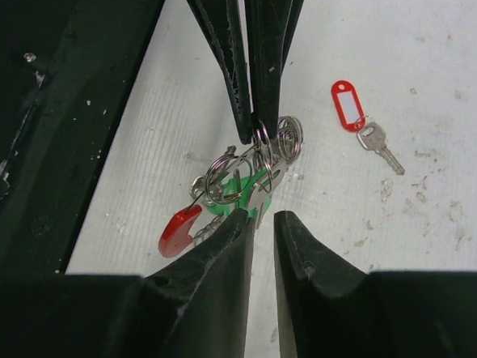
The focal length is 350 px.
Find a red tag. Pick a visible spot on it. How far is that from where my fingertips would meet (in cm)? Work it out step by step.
Where the fingertips would meet: at (261, 219), depth ≈ 14.9 cm
Red tag: at (348, 107), depth ≈ 31.0 cm
Forward = object depth − fingertip depth = 31.0 − 14.9 = 16.1 cm
Right of the fingertips ≈ 7.3 cm
Down from the fingertips ≈ -7.9 cm
Straight-line distance = √(forward² + right² + down²) = √(16.1² + 7.3² + (-7.9)²) = 19.4 cm
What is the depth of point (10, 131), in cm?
26.4
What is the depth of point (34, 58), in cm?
27.8
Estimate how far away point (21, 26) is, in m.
0.283
